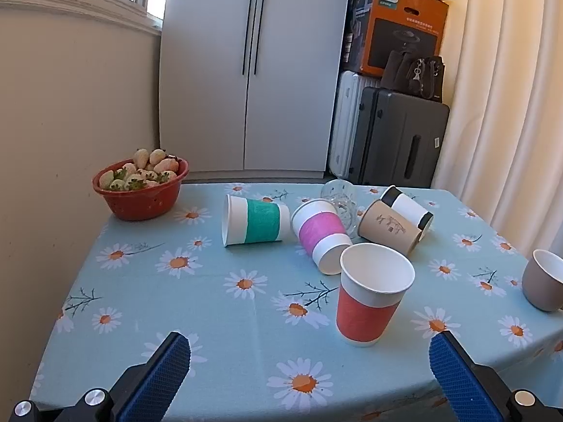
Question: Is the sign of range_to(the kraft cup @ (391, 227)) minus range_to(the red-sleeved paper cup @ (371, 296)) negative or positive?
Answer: positive

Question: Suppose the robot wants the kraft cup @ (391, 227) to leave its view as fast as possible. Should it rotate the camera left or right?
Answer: left

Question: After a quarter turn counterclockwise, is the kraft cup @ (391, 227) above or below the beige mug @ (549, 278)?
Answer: below

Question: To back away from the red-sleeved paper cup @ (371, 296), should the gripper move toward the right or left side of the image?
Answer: left

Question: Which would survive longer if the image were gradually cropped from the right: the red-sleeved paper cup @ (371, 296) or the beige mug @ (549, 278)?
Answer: the red-sleeved paper cup

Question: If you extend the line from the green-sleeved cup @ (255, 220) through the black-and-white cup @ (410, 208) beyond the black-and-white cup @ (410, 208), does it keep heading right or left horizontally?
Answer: right

